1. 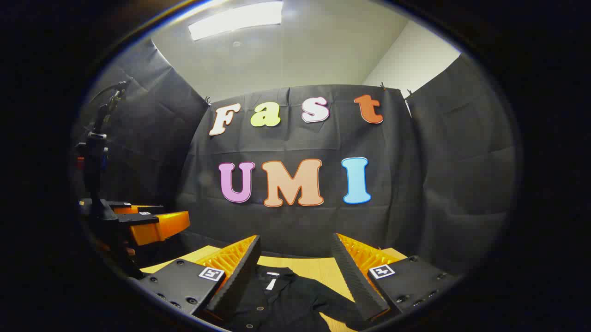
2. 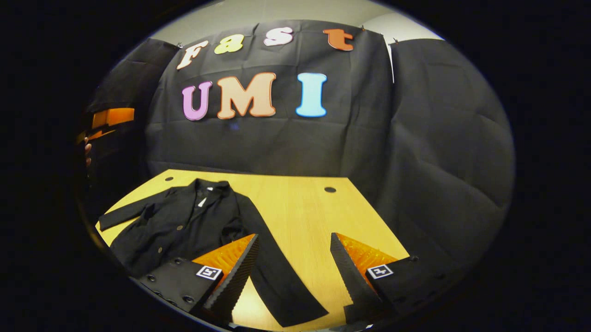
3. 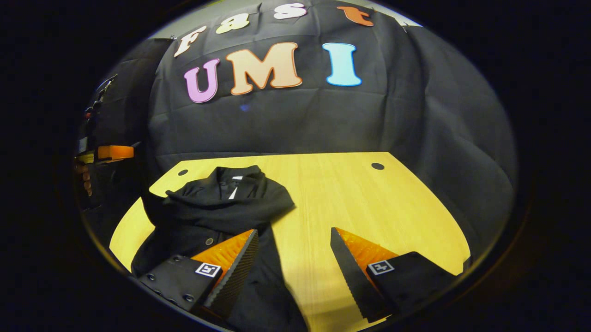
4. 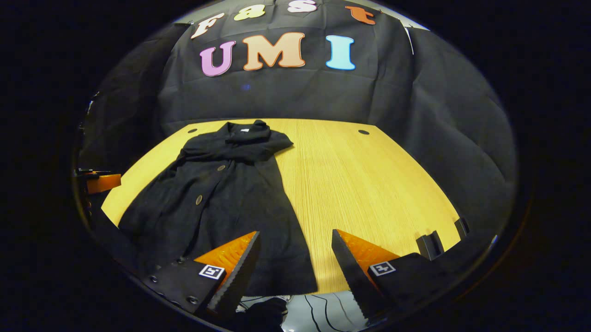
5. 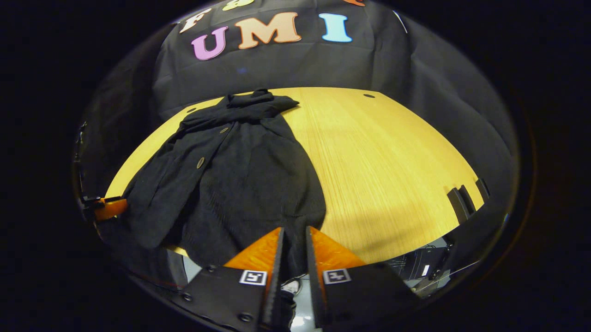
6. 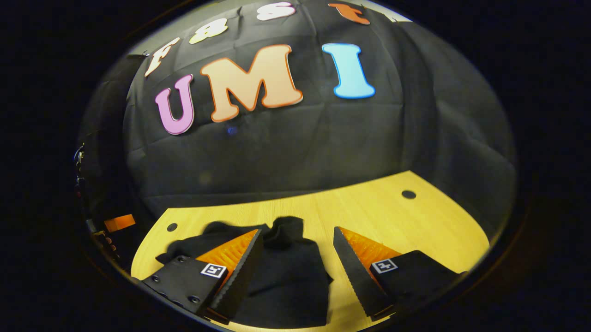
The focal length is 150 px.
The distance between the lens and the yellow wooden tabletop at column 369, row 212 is 0.40 m.
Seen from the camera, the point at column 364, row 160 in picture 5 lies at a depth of 0.25 m.
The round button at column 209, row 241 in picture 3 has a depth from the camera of 0.28 m.
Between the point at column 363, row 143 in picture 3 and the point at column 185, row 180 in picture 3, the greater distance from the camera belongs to the point at column 363, row 143 in picture 3.
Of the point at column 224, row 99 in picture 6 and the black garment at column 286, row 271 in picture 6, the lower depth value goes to the black garment at column 286, row 271 in picture 6.
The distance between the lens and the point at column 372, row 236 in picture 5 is 0.16 m.
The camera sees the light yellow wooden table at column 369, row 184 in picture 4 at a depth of 0.35 m.
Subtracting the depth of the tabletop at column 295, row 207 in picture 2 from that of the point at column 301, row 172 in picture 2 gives 0.41 m.
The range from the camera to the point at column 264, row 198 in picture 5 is 0.19 m.
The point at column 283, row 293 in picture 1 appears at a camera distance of 0.40 m.
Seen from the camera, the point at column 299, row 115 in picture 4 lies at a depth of 0.86 m.
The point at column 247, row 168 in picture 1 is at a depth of 0.98 m.
